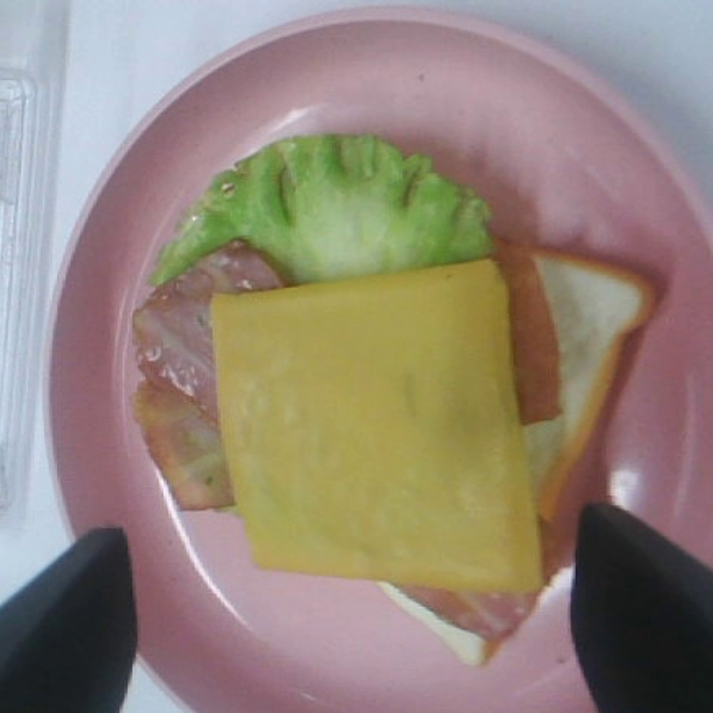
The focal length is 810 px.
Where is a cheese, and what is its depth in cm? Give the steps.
Location: (372, 432)
Edges: (353, 280), (392, 580)
Apparent span = sqrt((392 - 353)**2 + (580 - 280)**2) = 303 px
True span ~ 7.4 cm
Depth = focal length * true span / apparent span = 810 * 7.4 / 303 = 19.8 cm
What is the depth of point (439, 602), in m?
0.21
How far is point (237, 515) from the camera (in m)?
0.26
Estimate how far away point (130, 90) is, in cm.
27.6
